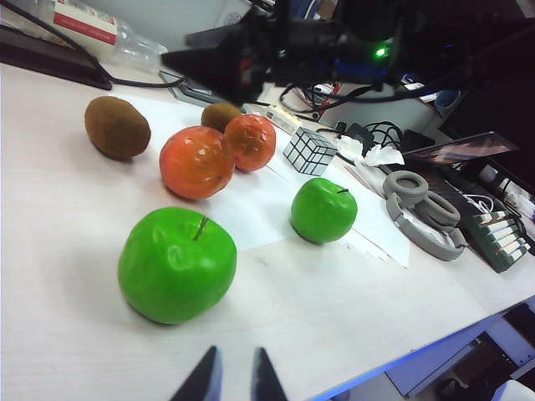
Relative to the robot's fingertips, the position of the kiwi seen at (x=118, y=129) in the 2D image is higher.
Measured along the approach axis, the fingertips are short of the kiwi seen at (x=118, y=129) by 11.8 inches.
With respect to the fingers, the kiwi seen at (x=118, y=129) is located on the left.
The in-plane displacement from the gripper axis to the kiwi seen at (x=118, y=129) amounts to 5.9 inches to the left and 1.6 inches down.
